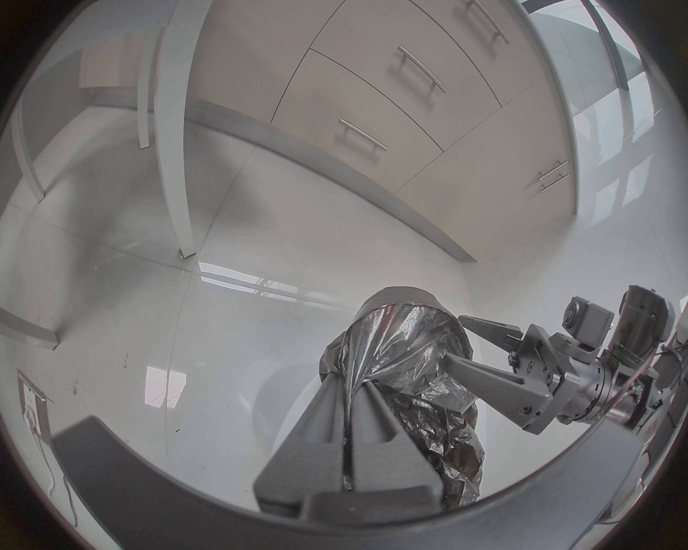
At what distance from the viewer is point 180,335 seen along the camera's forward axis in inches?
9.36

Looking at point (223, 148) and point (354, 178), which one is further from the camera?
point (354, 178)

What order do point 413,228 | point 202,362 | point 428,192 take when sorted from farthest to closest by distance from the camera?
1. point 413,228
2. point 428,192
3. point 202,362

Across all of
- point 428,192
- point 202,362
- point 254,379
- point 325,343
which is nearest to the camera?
point 202,362

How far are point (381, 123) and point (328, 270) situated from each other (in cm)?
41.5

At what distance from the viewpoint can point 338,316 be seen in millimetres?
433

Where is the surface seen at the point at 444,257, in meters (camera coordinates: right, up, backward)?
(0.577, 0.106, -0.981)

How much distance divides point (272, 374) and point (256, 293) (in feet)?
0.51

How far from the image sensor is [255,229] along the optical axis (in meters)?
0.39

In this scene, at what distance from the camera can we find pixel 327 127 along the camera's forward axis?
413mm

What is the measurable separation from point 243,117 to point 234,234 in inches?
14.83

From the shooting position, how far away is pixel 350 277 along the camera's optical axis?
0.50 m

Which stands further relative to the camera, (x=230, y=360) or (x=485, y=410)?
(x=485, y=410)

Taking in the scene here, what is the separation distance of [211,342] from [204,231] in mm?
221

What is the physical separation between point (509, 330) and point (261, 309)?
384mm

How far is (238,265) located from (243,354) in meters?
0.17

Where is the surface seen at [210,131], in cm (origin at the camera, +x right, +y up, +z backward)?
(-41.1, 44.3, -40.1)

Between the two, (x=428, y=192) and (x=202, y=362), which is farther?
(x=428, y=192)

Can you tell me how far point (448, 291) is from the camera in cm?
84.7

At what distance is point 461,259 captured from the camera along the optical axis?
3.583 ft

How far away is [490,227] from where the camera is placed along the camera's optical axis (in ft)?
2.38

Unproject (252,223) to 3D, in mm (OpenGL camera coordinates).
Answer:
(-210, 120, -394)

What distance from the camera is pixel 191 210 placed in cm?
31.7
